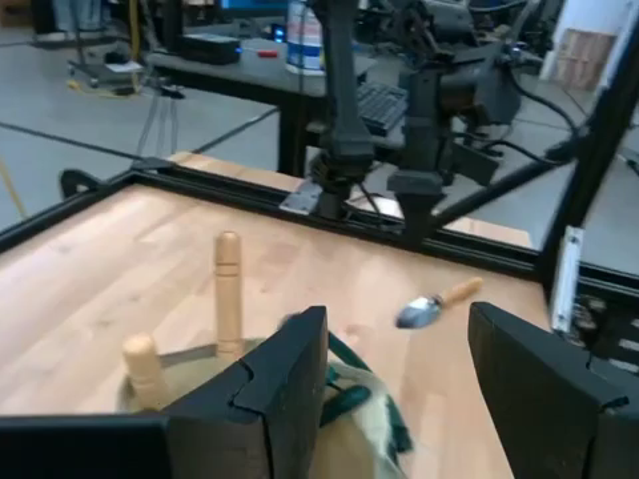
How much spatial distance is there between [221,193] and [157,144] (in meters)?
2.79

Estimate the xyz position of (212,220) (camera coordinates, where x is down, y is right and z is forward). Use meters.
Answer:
(-0.032, -0.174, 0.725)

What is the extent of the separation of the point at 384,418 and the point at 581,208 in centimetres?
48.4

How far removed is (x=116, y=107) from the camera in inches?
155.27

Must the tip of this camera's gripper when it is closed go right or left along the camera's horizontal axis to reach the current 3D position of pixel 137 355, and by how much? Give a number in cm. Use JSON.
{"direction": "left", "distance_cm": 12.0}

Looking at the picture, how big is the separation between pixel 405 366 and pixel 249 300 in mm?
214

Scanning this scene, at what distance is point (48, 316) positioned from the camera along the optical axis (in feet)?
1.66

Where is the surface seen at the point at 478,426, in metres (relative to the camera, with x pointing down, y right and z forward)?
(0.190, 0.162, 0.422)

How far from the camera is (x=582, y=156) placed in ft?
1.84

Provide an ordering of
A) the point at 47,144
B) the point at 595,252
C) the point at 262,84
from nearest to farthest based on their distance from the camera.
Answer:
the point at 262,84
the point at 595,252
the point at 47,144

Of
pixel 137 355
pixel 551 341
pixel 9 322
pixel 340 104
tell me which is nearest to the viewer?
pixel 551 341

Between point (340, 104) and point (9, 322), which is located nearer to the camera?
point (9, 322)

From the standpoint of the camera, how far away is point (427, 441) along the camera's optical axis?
0.41 m

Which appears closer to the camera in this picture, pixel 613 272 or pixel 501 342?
pixel 501 342

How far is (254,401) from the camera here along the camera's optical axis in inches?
2.45

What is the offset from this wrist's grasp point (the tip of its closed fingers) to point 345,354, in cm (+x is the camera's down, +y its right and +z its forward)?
(6.4, 0.0, 20.4)

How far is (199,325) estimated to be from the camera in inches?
20.25

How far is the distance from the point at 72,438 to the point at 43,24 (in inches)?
255.74

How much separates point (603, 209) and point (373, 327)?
336.7 cm

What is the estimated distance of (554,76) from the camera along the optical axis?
5307mm

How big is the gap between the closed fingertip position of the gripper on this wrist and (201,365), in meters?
0.21

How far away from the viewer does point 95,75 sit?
4420 mm

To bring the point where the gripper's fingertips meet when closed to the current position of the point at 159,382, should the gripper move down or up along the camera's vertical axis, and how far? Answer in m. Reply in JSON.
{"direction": "down", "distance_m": 0.065}

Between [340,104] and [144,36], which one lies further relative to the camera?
[144,36]

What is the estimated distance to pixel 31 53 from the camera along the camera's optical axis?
5.23 metres

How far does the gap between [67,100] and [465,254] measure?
4.27 meters

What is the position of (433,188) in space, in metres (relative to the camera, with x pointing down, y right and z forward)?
(-0.058, 0.129, 0.476)
